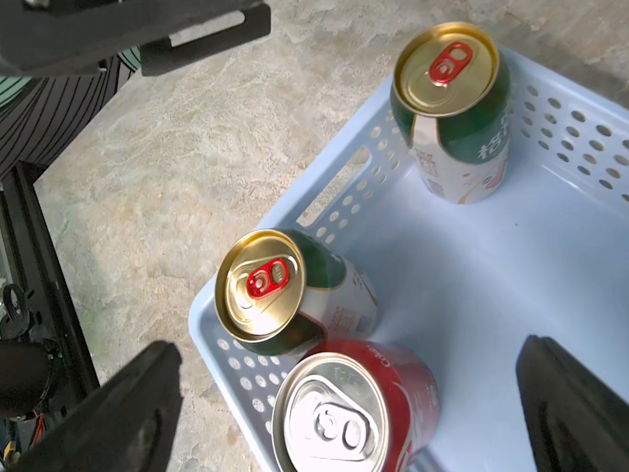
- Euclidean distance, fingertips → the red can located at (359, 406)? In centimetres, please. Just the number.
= 6.8
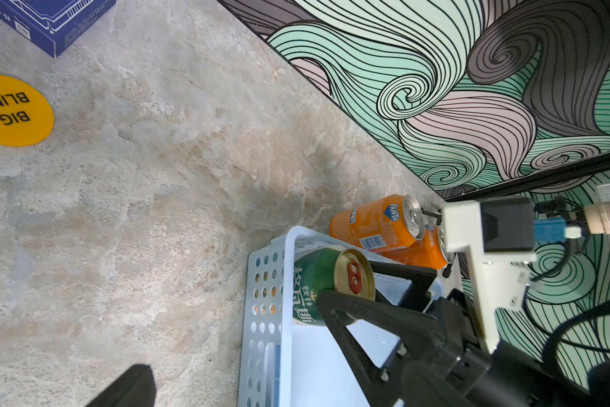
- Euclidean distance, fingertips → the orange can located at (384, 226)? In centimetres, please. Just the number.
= 26.4
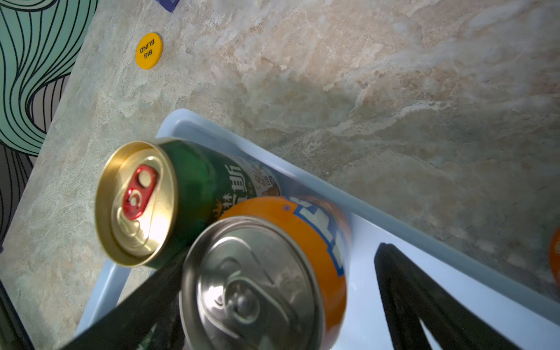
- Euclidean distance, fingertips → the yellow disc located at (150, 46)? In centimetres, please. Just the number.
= 35.7
